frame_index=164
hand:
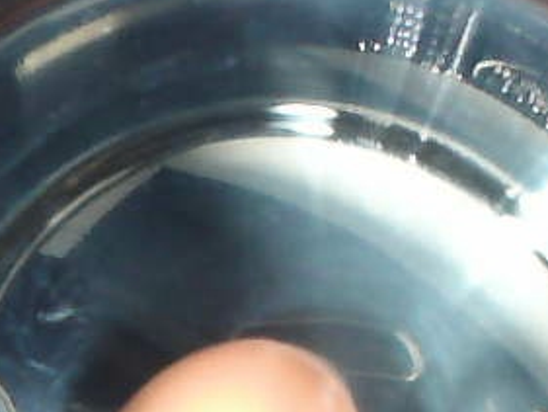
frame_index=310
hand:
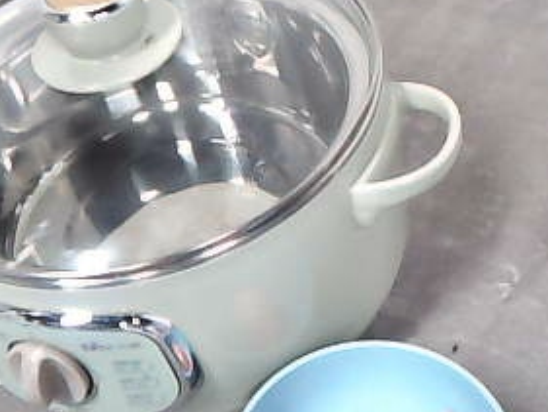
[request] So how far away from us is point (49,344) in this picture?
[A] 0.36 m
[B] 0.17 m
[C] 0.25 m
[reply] A
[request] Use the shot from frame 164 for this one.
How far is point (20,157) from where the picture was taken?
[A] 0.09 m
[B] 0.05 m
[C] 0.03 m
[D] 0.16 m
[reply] D
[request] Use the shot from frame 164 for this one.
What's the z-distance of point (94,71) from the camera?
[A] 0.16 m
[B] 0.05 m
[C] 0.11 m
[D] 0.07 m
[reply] A
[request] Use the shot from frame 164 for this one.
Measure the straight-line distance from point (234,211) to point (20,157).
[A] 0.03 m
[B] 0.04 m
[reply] B
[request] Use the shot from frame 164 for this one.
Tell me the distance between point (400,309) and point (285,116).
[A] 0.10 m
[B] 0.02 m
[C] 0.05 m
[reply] C
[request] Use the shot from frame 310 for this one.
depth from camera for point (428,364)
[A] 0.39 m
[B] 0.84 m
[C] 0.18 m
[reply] A
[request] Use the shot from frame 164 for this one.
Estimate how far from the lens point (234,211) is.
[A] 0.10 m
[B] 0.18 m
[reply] B
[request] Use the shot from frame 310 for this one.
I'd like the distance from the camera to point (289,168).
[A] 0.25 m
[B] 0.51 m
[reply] B
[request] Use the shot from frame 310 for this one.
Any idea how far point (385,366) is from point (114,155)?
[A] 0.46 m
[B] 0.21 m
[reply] B
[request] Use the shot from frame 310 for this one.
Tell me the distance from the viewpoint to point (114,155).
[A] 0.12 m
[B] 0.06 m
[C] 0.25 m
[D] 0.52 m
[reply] D
